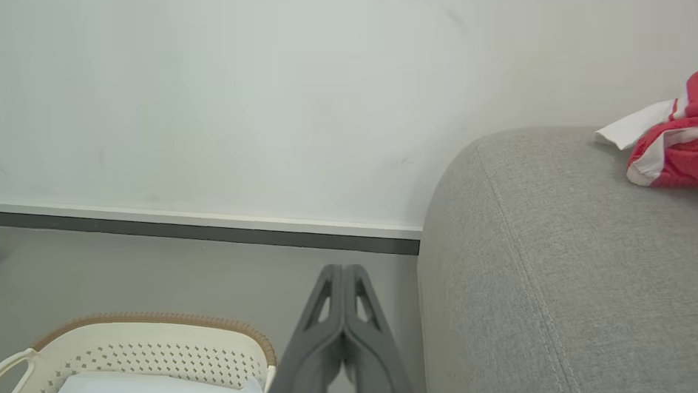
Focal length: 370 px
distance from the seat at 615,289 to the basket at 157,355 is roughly 52 cm
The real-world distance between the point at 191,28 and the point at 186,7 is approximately 3 cm.
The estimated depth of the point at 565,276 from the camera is 25 cm.
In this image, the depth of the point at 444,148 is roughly 64 cm.
